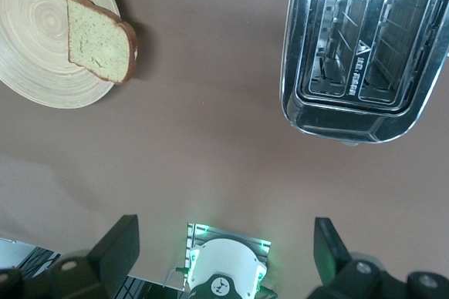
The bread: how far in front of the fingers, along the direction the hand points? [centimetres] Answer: 32.8 cm
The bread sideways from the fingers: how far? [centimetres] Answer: left 21.9 cm
